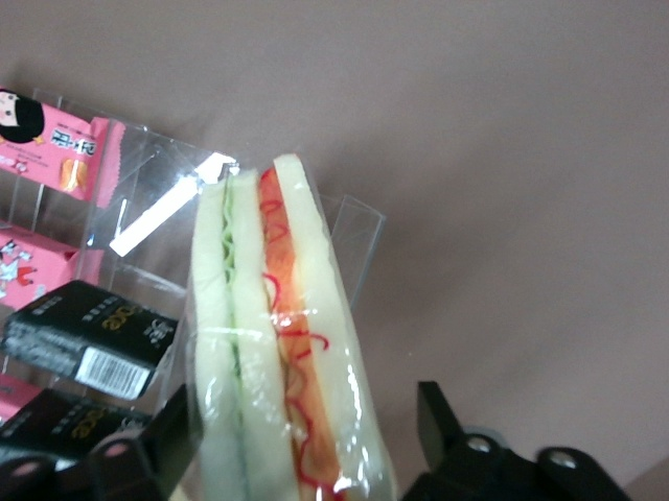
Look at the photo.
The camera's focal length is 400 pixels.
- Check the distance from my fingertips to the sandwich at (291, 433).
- 0.040 metres.
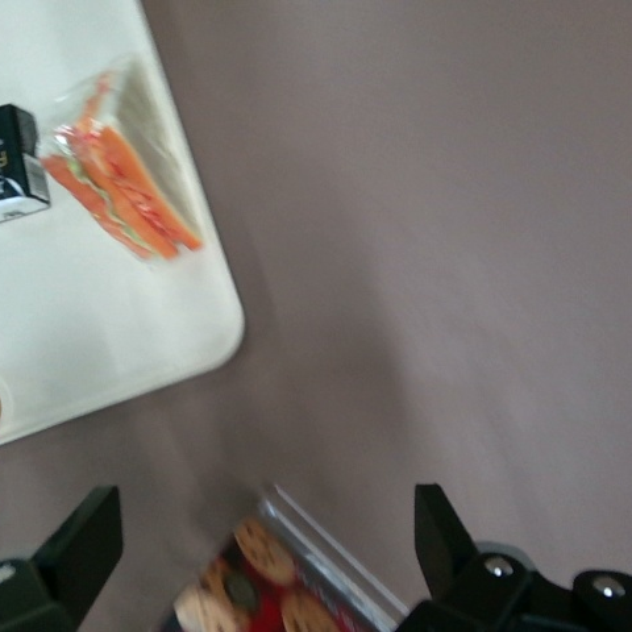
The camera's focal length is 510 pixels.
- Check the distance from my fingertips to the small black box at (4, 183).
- 0.326 metres.
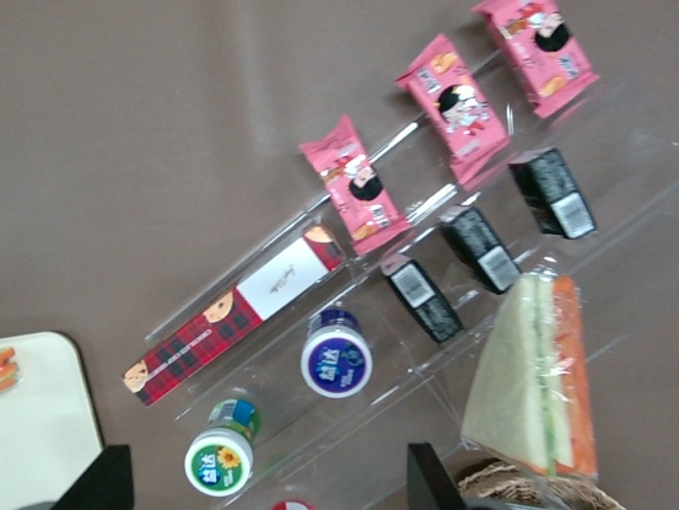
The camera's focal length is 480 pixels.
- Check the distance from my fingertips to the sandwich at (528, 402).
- 0.216 metres.
